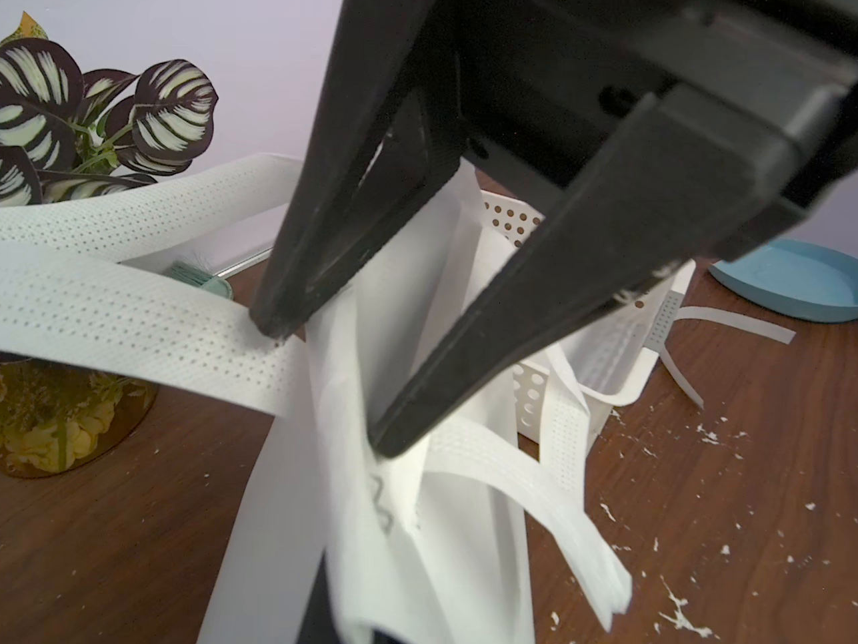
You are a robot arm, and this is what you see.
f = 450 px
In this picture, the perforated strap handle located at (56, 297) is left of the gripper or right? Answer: Left
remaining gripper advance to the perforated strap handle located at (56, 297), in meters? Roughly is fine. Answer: 0.02 m
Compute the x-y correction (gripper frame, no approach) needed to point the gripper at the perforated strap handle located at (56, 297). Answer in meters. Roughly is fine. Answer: 0.07 m left / 0.04 m up
